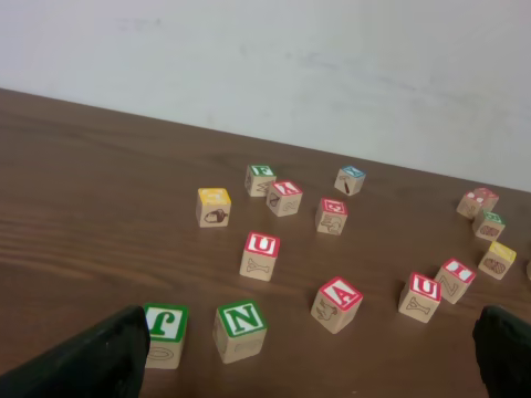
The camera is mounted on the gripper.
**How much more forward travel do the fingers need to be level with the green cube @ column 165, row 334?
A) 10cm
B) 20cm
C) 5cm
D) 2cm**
A

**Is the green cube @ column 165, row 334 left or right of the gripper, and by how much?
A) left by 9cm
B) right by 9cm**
A

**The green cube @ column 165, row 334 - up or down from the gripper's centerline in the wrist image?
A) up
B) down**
B

